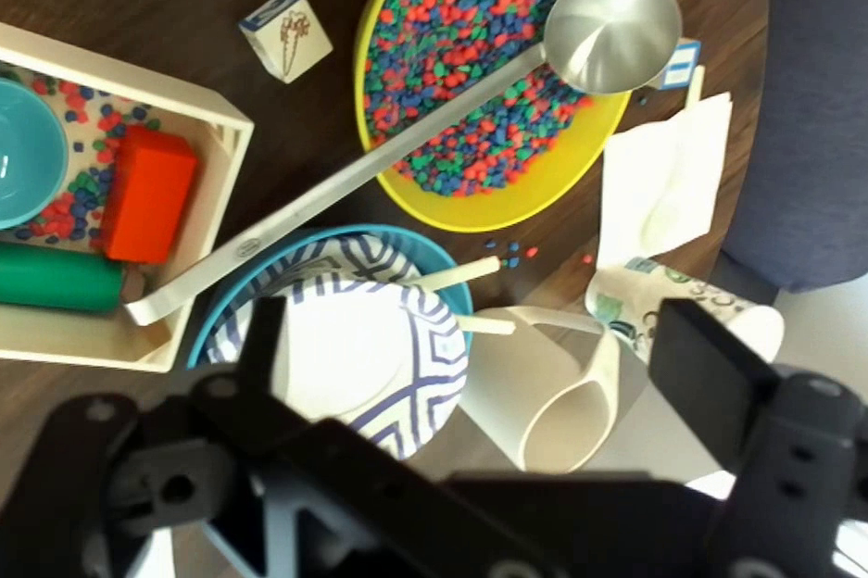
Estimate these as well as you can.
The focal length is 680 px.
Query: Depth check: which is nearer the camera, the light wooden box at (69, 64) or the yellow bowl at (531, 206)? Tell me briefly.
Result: The light wooden box is in front.
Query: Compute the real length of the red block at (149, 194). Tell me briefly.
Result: Best guess, 66 mm.
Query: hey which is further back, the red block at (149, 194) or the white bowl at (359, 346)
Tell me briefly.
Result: The white bowl is farther.
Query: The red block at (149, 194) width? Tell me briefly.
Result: Around 38 mm, I'd say.
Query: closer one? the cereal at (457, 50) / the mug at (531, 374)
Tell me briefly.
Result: The cereal, I think.
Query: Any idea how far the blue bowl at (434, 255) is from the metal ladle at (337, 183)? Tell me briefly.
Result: roughly 87 mm
